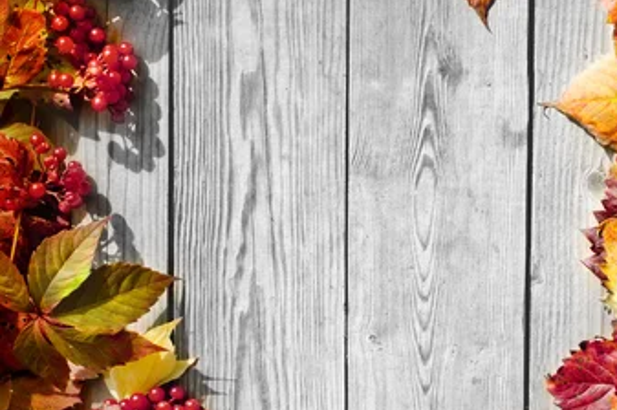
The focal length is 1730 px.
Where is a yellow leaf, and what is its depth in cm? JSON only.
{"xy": [149, 365], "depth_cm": 95.8}
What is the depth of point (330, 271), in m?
0.962
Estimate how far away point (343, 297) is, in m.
0.962
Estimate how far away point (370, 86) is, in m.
0.951
